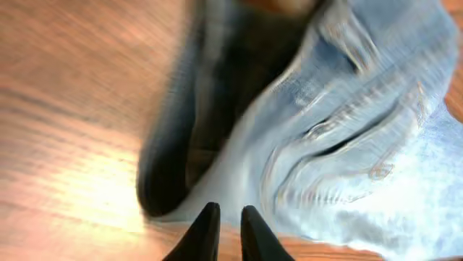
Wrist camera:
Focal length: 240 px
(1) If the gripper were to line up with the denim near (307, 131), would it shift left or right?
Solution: right
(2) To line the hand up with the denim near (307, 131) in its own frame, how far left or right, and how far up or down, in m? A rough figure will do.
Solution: 0.08 m right; 0.03 m down
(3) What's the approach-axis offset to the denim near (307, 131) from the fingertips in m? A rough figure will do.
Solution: approximately 0.14 m
